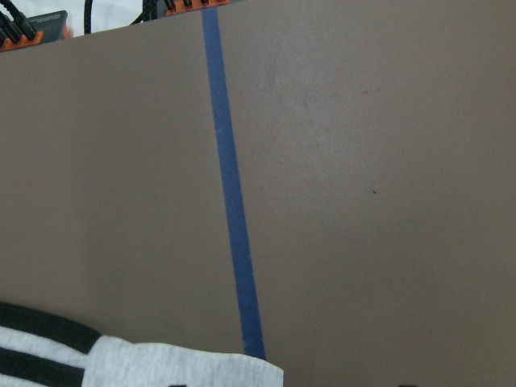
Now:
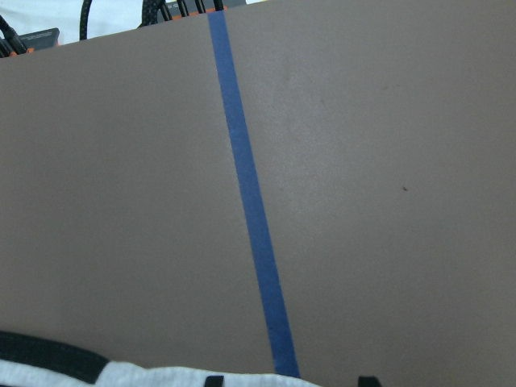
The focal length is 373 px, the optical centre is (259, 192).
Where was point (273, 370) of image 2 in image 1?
[242, 350]
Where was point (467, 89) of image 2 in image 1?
[445, 95]
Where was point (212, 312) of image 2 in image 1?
[192, 296]
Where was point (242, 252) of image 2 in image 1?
[221, 244]
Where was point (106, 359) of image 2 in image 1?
[99, 334]
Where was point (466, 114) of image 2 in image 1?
[442, 120]
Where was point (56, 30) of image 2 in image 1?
[64, 12]
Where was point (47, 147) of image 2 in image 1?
[50, 139]
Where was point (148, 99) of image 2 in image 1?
[142, 96]
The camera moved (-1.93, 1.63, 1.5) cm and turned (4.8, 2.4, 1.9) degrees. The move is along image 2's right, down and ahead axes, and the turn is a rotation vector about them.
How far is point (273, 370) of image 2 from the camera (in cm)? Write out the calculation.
Same point in image 1: (242, 350)
Lens distortion: small
With the camera's turn undone = (242, 350) rotated by (-4.8, -2.4, -1.9) degrees = (231, 390)
Shift in x = 231 - 273 = -42 px
Pixels from centre = 231 - 259 = -28 px
Depth = (focal length * move right - pixels from centre * move ahead) / shift = (373 * (-1.93) - (-28) * 1.5) / (-42) = (-719.89 - (-42)) / (-42) = -677.89 / (-42) = 16.1 cm
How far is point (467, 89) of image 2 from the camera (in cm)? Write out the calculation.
Same point in image 1: (445, 95)
Lens distortion: small
With the camera's turn undone = (445, 95) rotated by (-4.8, -2.4, -1.9) degrees = (420, 124)
Shift in x = 420 - 467 = -47 px
Pixels from centre = 420 - 259 = 161 px
Depth = (focal length * move right - pixels from centre * move ahead) / shift = (373 * (-1.93) - 161 * 1.5) / (-47) = (-719.89 - 241.5) / (-47) = -961.39 / (-47) = 20.5 cm
